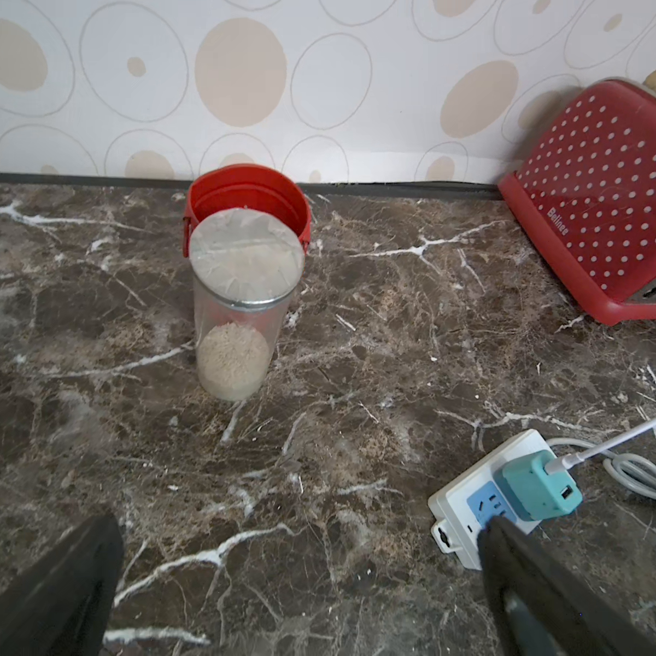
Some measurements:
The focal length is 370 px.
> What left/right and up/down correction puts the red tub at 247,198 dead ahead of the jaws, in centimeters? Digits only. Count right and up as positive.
[-4.3, +3.6]
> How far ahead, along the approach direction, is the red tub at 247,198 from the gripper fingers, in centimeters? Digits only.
28.3
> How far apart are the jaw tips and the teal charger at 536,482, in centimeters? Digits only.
26.8
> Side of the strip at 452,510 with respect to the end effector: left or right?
right
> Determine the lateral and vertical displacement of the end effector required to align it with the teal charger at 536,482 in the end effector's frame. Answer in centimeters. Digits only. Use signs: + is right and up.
[+18.4, -13.8]
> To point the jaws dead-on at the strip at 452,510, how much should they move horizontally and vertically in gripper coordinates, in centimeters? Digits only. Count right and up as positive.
[+12.7, -17.1]
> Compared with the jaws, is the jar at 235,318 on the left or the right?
left
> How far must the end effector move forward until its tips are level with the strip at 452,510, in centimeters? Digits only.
14.0
